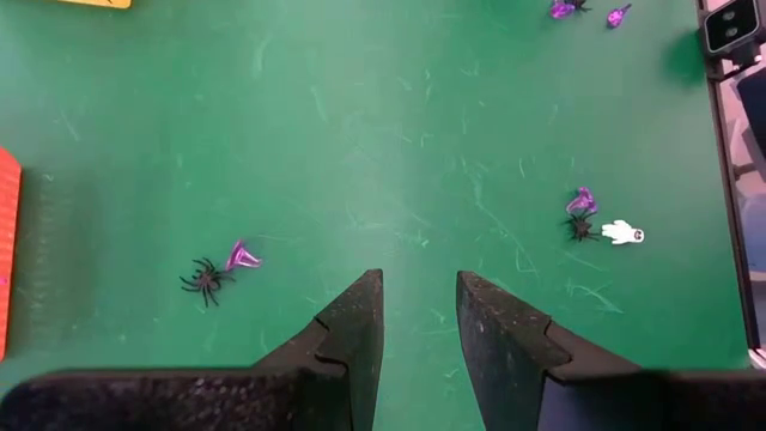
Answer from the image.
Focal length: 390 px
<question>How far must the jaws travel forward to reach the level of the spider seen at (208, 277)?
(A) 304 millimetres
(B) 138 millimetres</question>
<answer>B</answer>
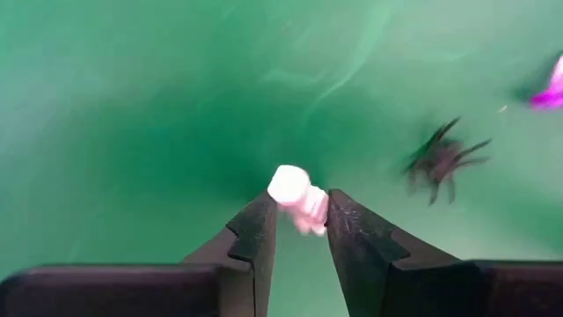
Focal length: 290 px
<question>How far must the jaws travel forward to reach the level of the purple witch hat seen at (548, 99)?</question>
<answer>13 millimetres</answer>
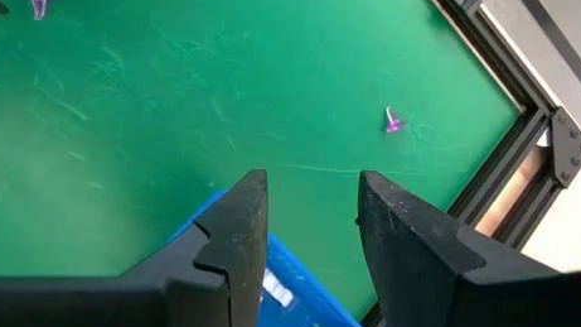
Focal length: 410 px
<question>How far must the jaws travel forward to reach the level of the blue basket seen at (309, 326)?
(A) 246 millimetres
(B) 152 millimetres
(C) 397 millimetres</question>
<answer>B</answer>
